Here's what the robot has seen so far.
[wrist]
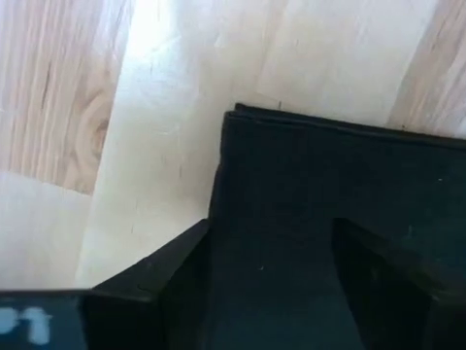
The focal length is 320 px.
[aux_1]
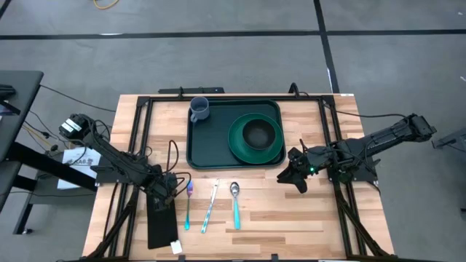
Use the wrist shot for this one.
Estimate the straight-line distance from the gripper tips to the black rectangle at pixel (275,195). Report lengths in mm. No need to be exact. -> roughly 15 mm
